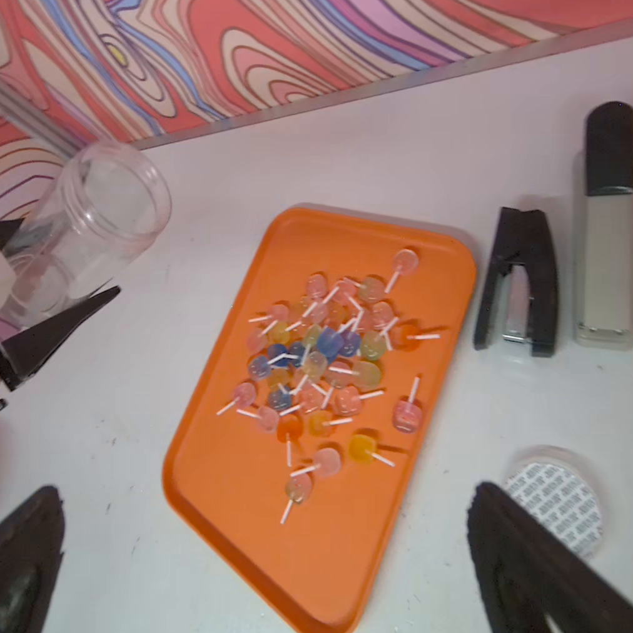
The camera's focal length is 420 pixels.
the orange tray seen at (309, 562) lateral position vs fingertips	2.9cm right
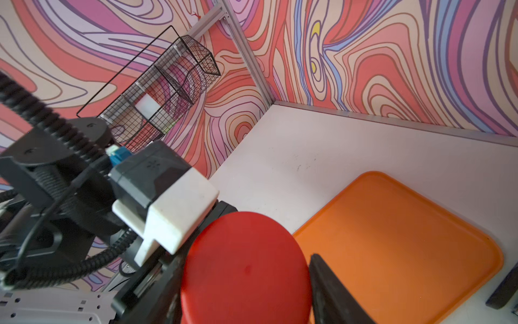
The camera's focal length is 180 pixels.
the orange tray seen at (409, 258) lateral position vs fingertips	27.4cm right
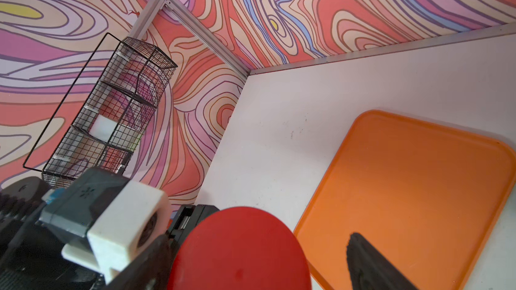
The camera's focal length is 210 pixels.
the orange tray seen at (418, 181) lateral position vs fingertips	24.9cm right
